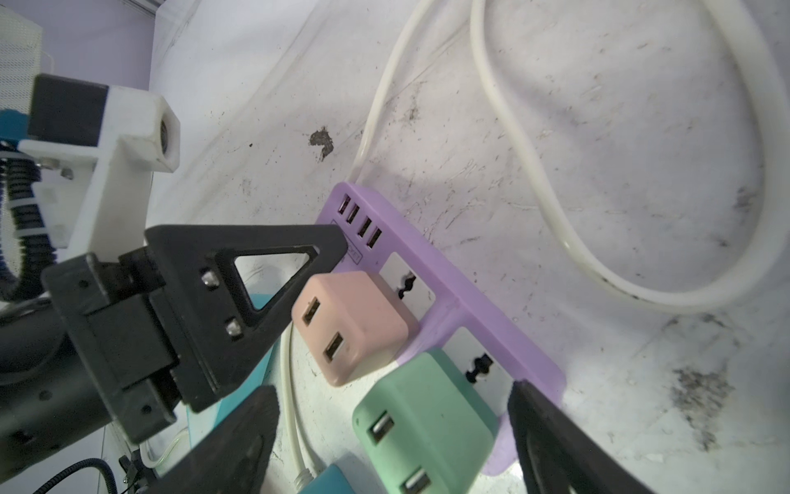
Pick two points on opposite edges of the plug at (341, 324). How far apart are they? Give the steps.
Physical span ≈ 4.8 cm
Edge pixels: (307, 345), (395, 293)
Span in the image = √((395 - 307)² + (345 - 293)²) = 102 px
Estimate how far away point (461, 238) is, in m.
0.161
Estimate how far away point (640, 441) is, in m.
0.113
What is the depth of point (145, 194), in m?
0.150
